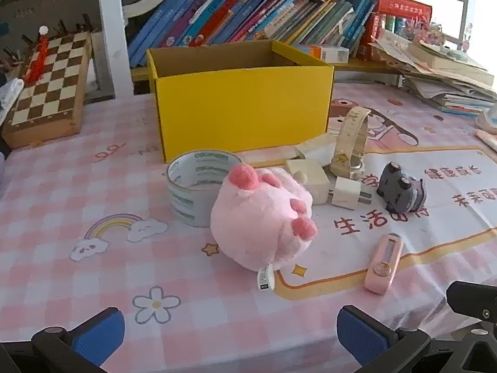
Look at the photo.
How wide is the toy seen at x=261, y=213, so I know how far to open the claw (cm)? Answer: 8.0
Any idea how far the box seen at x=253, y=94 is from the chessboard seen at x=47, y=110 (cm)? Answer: 35.6
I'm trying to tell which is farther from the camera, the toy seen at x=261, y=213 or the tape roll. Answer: tape roll
